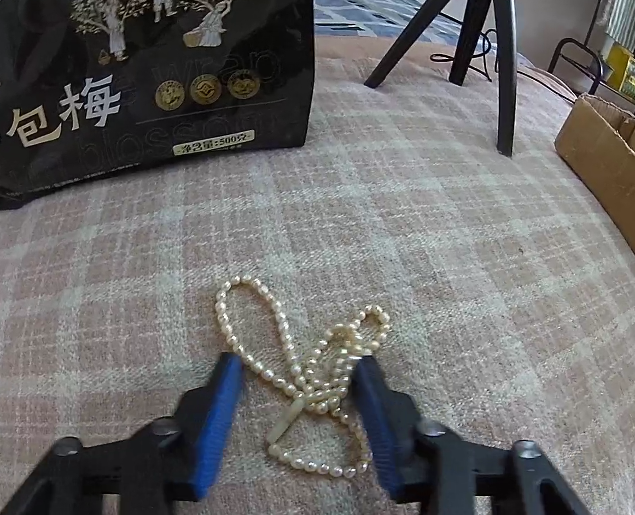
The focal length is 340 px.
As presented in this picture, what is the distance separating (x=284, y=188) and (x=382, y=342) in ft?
0.307

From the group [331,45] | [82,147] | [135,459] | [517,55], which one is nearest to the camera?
[135,459]

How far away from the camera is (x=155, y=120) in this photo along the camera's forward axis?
0.514ft

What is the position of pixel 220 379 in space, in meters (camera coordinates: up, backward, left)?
(-0.038, -0.096, 0.030)

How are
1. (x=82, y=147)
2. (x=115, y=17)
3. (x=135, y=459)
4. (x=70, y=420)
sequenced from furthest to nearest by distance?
1. (x=82, y=147)
2. (x=115, y=17)
3. (x=70, y=420)
4. (x=135, y=459)

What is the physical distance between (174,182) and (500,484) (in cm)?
19.4

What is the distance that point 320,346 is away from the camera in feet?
0.402

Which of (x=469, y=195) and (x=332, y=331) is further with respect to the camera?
(x=469, y=195)

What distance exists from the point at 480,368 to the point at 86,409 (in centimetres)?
15.6

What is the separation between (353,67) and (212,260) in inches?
9.93

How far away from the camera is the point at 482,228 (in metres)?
0.169

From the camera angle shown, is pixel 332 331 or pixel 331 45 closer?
pixel 332 331

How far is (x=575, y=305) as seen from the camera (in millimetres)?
144

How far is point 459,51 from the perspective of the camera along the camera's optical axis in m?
0.275

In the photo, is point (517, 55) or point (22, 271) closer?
point (22, 271)

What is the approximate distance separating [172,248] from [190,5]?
0.123 meters

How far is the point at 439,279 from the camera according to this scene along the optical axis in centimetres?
14.6

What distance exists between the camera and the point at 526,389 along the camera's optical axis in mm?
116

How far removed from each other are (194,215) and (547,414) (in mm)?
188

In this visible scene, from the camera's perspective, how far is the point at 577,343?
0.130m

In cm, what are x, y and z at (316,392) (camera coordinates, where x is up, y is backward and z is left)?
(-4.7, -11.1, 0.0)

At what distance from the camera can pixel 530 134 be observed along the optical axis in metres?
0.260

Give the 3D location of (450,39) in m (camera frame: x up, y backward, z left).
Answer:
(0.410, -0.498, -0.255)
